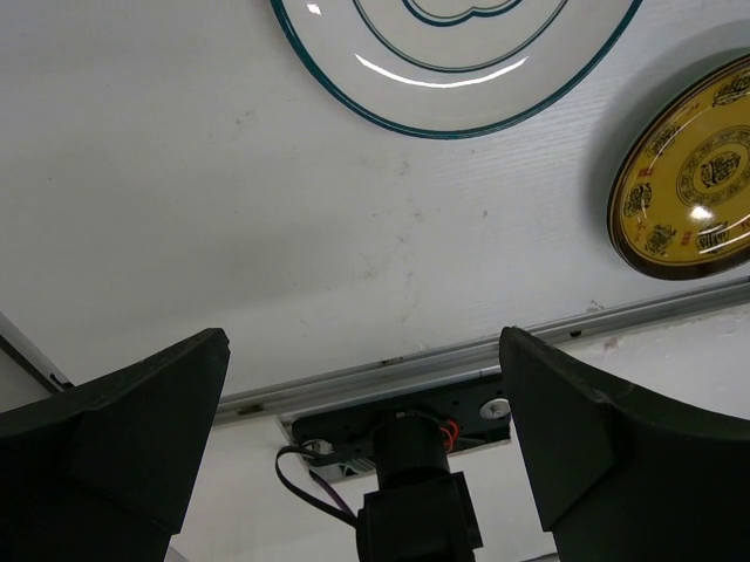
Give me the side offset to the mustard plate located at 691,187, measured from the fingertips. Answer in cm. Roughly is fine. Right: 21 cm
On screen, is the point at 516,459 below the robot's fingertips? Yes
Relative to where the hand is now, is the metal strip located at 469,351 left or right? Right
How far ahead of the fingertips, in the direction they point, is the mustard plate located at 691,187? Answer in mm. 153 mm
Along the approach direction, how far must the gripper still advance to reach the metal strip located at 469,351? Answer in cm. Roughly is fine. 12 cm
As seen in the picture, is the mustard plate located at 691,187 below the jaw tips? No
